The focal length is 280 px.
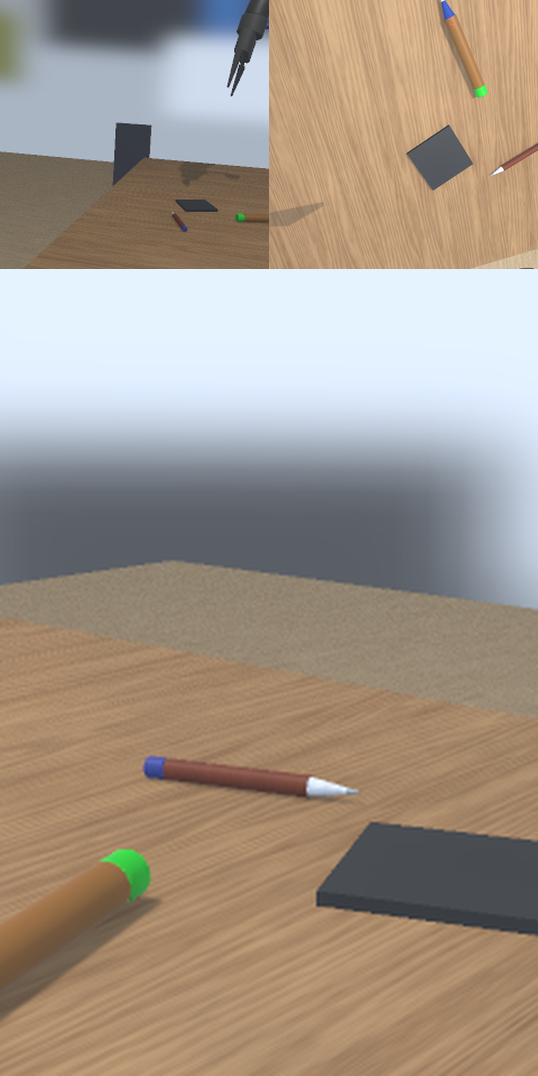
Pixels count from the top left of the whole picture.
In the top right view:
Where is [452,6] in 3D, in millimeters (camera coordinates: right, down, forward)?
(64, -166, 359)

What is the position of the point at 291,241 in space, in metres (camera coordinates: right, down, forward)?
(-0.167, 0.161, 0.425)

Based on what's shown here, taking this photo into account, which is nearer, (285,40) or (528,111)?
(285,40)

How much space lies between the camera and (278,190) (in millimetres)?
399

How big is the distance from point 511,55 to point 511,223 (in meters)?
0.279

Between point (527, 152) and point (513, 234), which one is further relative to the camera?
point (513, 234)

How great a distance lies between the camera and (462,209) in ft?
1.480

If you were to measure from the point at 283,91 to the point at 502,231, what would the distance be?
1.337 feet

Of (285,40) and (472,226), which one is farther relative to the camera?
(472,226)

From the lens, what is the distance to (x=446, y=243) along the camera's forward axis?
466 mm

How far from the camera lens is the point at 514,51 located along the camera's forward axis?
38.8 cm

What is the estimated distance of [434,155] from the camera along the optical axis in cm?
41.0

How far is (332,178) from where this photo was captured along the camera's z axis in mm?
405

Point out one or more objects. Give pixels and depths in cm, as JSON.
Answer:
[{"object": "tile", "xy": [440, 158], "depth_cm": 41.3}, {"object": "marker", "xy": [464, 50], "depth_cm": 36.1}, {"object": "pen", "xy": [520, 158], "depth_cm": 42.8}]

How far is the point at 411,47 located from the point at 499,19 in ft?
0.413

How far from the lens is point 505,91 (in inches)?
15.86

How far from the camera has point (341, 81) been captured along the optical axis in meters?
0.368

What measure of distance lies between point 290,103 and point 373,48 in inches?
5.01
